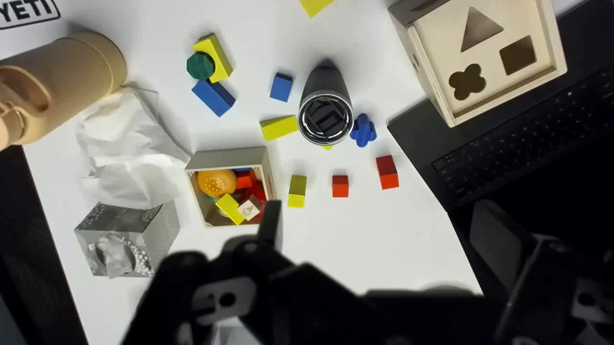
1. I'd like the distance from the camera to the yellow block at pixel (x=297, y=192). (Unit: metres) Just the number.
0.623
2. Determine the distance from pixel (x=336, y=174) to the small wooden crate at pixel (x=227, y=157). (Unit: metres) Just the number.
0.198
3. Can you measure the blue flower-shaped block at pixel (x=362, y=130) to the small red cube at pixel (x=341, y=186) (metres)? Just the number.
0.121
